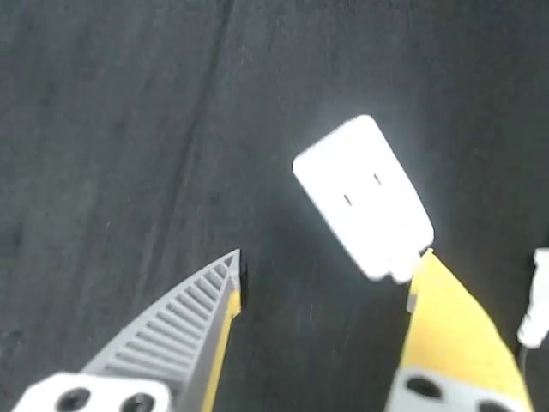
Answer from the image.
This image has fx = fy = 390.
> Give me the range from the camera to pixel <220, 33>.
13.0 centimeters.
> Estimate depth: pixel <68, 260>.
14.0 centimeters.
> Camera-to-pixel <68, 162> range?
13.4 centimeters.
